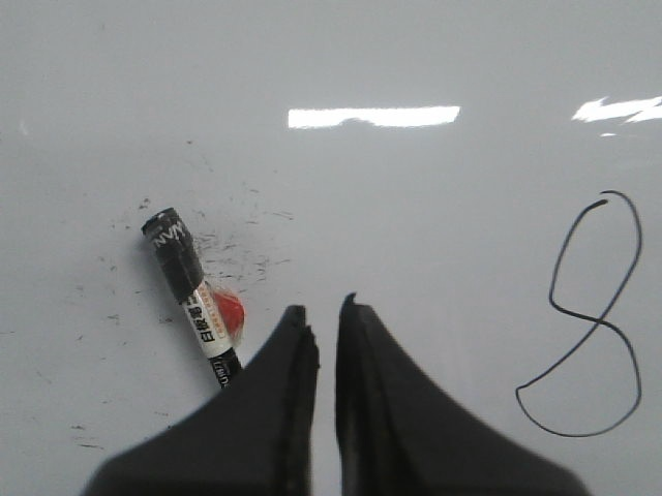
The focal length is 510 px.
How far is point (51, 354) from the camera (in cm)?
28.2
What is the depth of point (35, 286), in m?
0.275
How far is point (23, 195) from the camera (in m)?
0.267
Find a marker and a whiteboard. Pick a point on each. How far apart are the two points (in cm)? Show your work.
Marker: pixel (167, 231), depth ≈ 26.0 cm
Whiteboard: pixel (148, 107), depth ≈ 26.9 cm
Gap in the image plane ≈ 6.7 cm
Depth gap = 26.9 − 26.0 = 0.9 cm
Distance = √(gap in the image plane² + depth gap²) = √(6.7² + 0.9²) = 6.8 cm
